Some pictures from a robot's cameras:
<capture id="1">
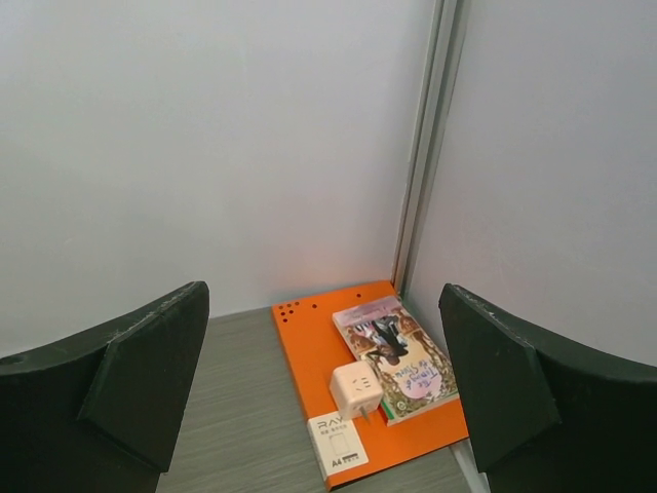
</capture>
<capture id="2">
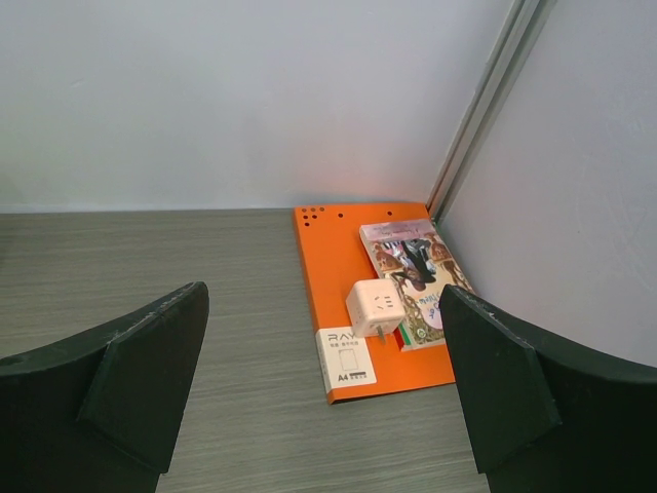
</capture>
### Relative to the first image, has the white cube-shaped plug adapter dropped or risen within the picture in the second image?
risen

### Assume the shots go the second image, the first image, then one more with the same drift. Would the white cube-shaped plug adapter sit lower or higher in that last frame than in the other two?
lower

